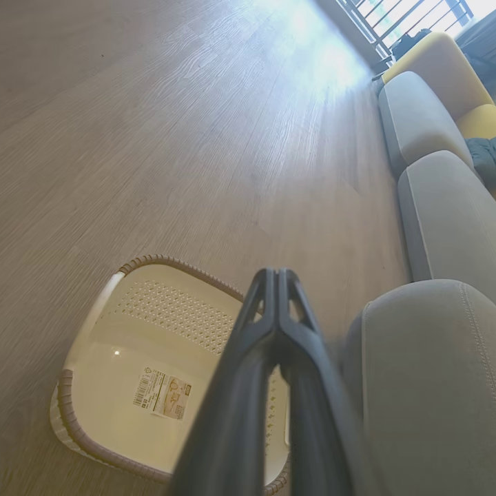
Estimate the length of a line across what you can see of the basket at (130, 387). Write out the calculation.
Real span: about 22.0 cm
Edge pixels: (100, 461), (182, 262)
Span in the image = sqrt((182 - 100)^2 + (461 - 262)^2) = 215 px
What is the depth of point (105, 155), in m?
0.63
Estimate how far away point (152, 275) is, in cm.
43.1
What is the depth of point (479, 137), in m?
2.23
